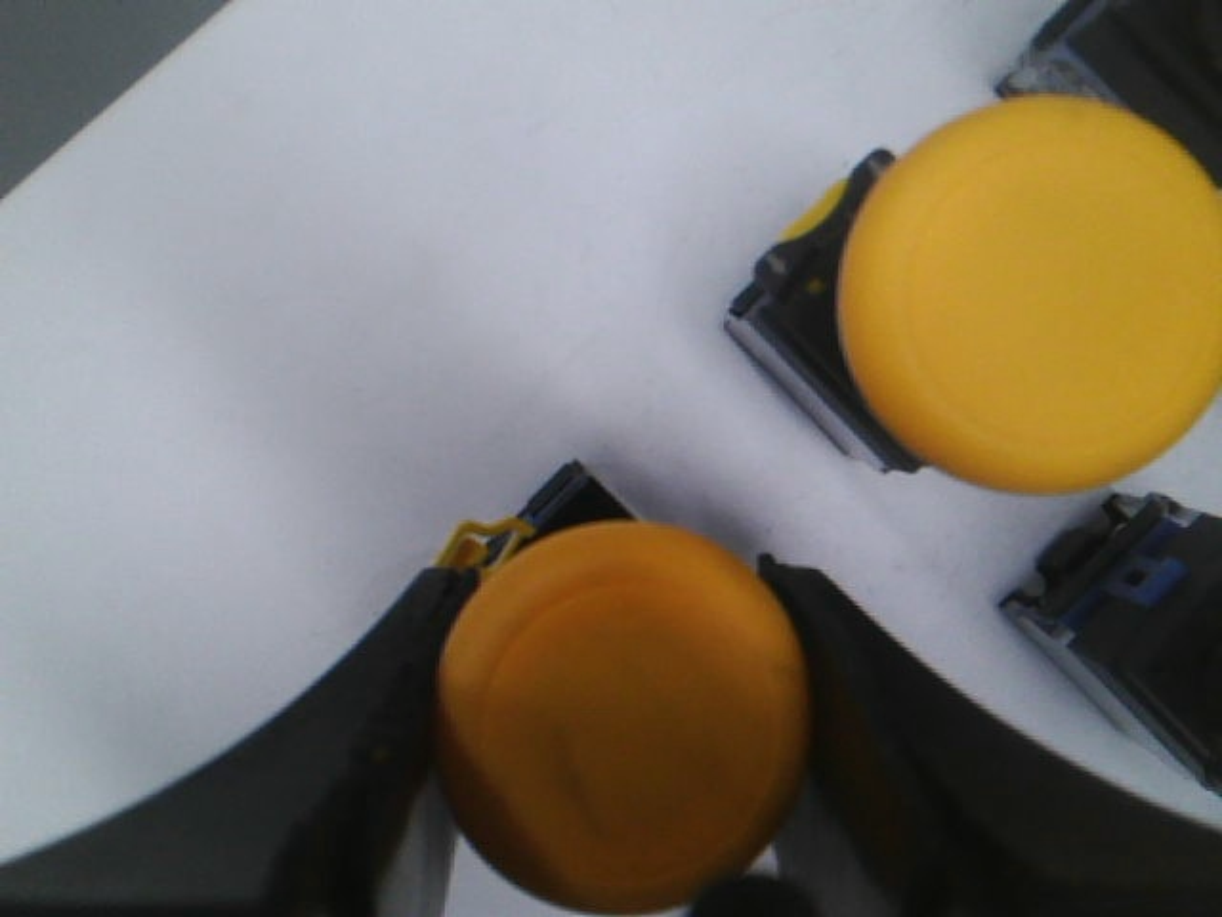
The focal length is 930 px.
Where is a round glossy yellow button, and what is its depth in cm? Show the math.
Pixel: (621, 711)
Edge pixels: (440, 717), (808, 717)
Size in the image = 808 − 440 = 368 px
Real size ≈ 3.7 cm
Depth = focal length × real size ÷ size in the image = 930 × 3.7 ÷ 368 = 9.4 cm
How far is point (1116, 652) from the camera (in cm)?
13.2
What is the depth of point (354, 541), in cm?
16.4
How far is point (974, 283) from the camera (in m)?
0.089
